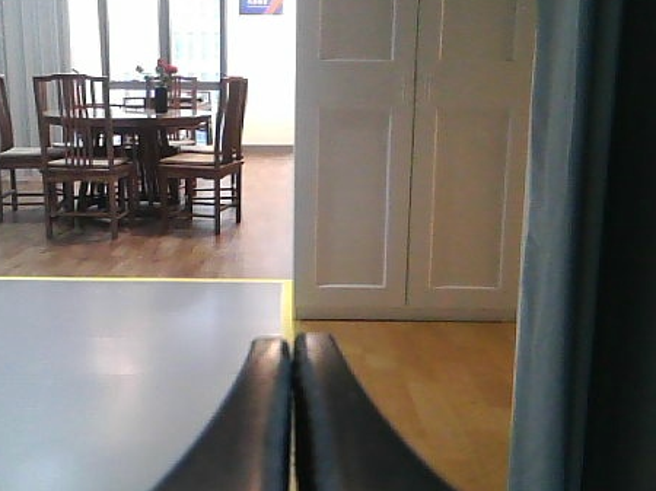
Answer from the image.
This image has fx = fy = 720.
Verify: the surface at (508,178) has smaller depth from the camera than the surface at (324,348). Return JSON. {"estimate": false}
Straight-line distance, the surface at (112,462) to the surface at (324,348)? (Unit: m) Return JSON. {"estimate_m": 2.02}
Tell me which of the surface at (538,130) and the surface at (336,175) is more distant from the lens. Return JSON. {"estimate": "surface at (336,175)"}
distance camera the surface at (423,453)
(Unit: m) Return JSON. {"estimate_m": 2.02}
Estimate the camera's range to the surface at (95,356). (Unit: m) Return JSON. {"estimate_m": 2.64}
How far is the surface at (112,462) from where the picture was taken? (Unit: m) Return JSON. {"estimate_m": 1.96}
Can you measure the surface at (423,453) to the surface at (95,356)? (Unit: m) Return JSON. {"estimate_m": 1.29}
